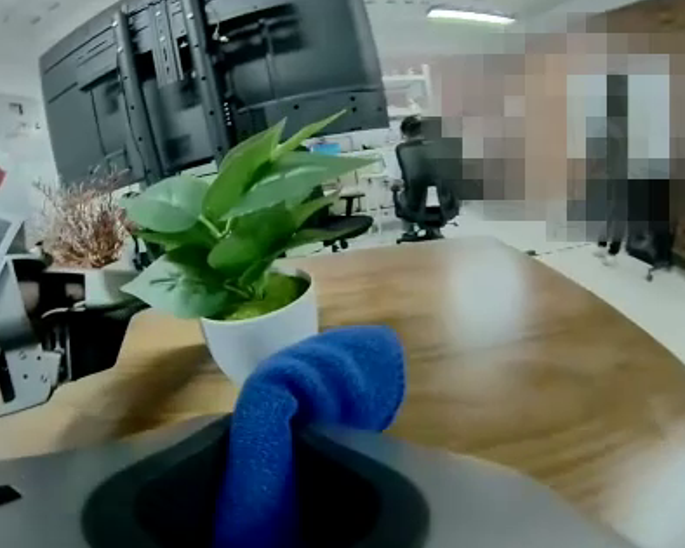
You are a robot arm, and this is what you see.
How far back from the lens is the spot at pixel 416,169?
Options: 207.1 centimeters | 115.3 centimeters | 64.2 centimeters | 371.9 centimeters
207.1 centimeters
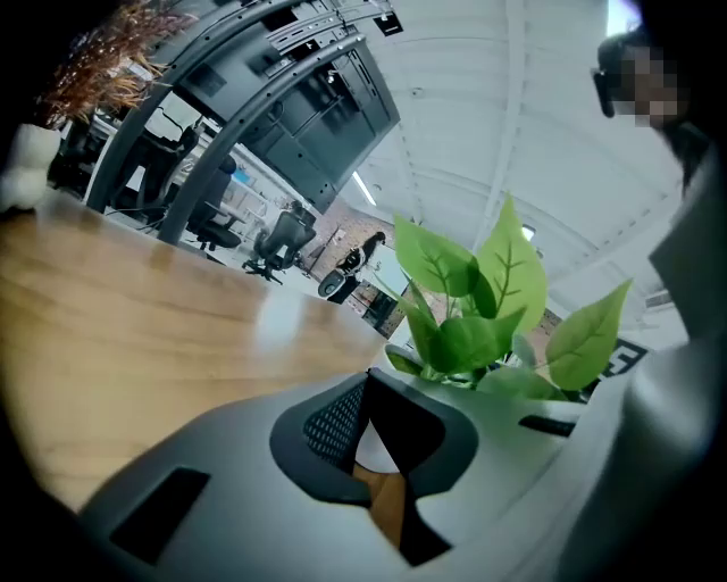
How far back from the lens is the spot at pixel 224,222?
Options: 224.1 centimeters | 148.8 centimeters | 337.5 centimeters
148.8 centimeters
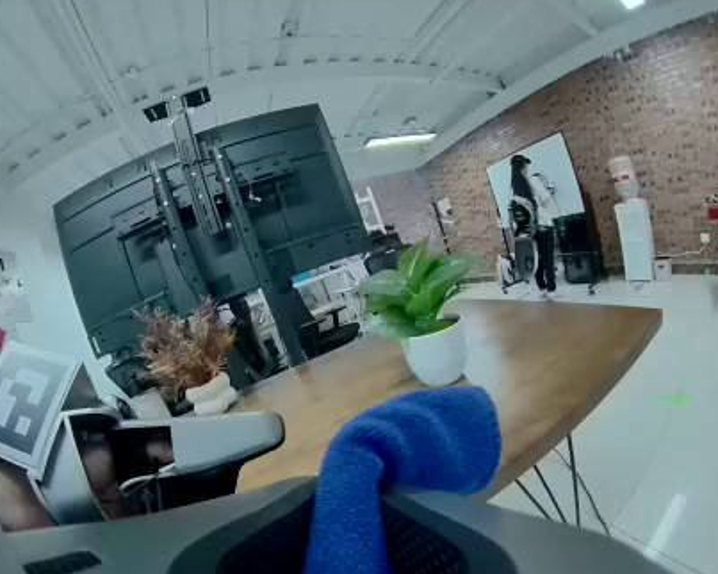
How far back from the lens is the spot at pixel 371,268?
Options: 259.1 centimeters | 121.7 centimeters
259.1 centimeters
